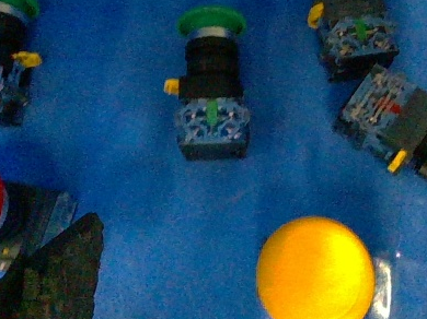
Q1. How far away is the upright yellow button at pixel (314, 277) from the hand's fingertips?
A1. ~51 millimeters

